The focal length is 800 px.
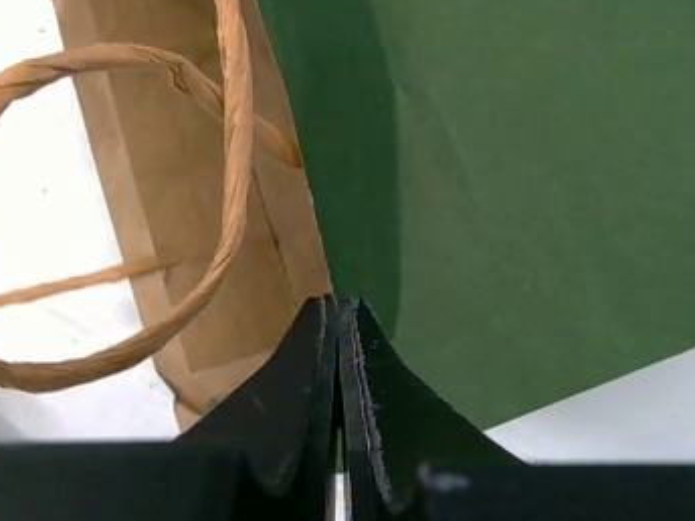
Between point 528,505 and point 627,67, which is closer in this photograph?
point 528,505

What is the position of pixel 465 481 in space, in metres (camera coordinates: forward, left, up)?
(0.034, -0.005, -0.009)

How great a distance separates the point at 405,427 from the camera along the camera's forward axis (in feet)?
0.29

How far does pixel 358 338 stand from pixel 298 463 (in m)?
0.05

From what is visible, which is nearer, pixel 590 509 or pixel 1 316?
pixel 590 509

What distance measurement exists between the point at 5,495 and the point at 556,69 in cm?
20.2

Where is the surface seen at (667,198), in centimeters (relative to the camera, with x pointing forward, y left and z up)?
(22.3, -9.0, 1.7)

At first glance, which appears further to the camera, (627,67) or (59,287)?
(59,287)

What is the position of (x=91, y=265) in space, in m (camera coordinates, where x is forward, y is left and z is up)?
(0.320, 0.103, -0.002)

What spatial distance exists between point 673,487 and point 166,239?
0.921 feet

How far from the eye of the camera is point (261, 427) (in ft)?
0.29

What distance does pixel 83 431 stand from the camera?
306mm

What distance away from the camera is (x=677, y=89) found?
0.22 metres

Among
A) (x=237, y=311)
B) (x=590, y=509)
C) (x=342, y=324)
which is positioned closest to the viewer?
(x=590, y=509)

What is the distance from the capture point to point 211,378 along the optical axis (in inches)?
11.35

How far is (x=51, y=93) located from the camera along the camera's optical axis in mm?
335

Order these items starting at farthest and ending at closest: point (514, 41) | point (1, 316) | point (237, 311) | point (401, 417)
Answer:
point (1, 316) > point (237, 311) > point (514, 41) > point (401, 417)

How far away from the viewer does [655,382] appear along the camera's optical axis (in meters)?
0.33

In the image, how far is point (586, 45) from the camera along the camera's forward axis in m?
0.21

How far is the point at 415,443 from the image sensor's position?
0.08 m

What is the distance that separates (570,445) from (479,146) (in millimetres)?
161

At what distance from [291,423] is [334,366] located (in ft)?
0.07

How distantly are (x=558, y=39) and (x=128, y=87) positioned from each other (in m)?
0.17
